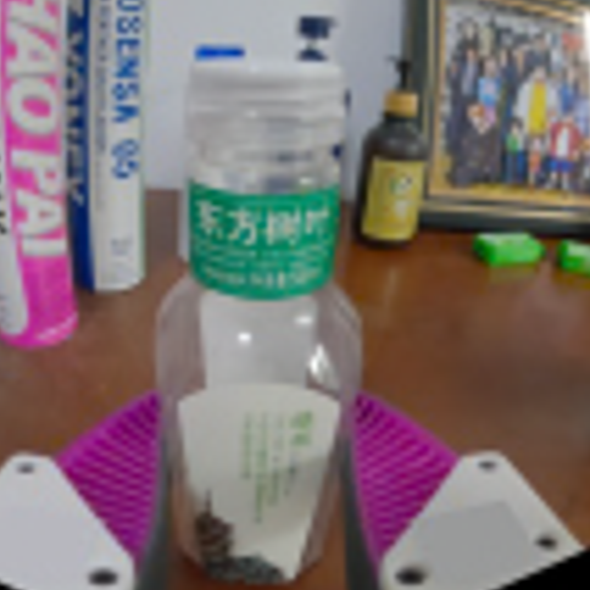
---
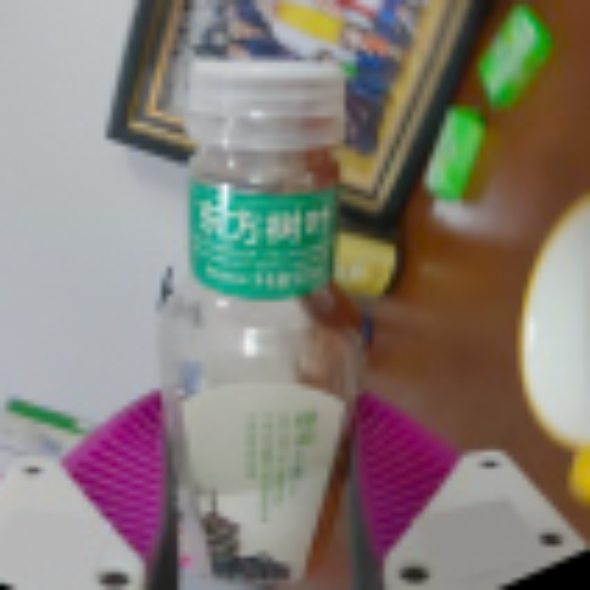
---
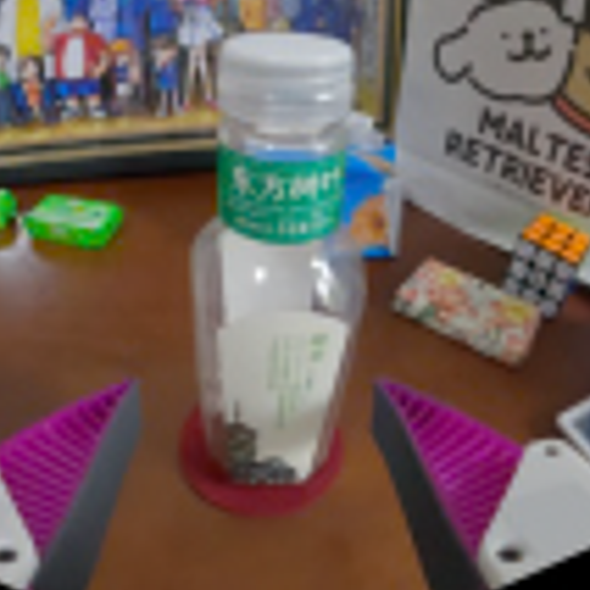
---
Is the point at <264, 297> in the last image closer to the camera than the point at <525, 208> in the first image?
Yes

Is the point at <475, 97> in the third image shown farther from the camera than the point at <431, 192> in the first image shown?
No

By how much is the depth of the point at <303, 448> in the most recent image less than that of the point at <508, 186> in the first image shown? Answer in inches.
14.7 in

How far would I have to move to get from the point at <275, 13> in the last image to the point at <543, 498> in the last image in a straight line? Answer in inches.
18.7 in

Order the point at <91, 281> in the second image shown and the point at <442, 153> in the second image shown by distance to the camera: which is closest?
The point at <442, 153> in the second image shown

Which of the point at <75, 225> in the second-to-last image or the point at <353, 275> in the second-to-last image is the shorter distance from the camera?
The point at <353, 275> in the second-to-last image

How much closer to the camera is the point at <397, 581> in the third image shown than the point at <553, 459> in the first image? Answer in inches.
2.6 in

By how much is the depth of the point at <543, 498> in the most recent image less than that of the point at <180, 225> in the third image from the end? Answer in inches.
17.6 in

